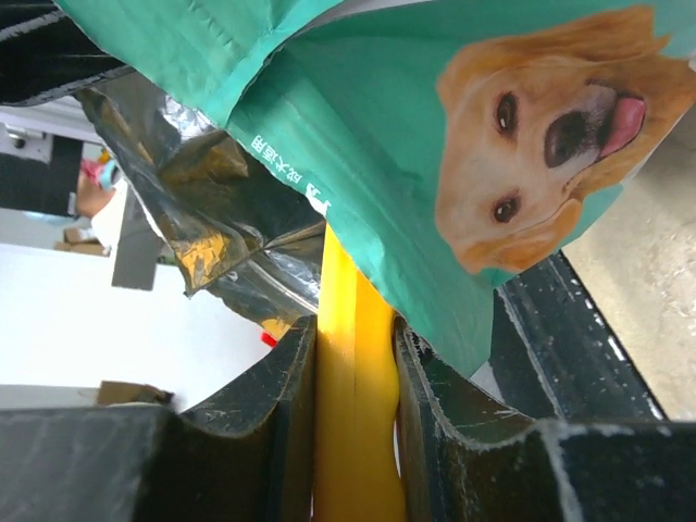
If you measured straight from pixel (420, 46) to pixel (200, 141) with a ruler, what would you get, in cm? Just the number.
Answer: 8.8
What's nearer the camera in this picture, pixel (557, 42) or pixel (283, 245)?
Answer: pixel (557, 42)
Is pixel (89, 307) more in the foreground than pixel (420, 46)? (Y/N)
Answer: N.
From the camera, how far is pixel (372, 112), in cm? Just the number.
Answer: 12.0
For this image, determine the depth of pixel (496, 221). Use cm. Just the number.
Answer: 15.0
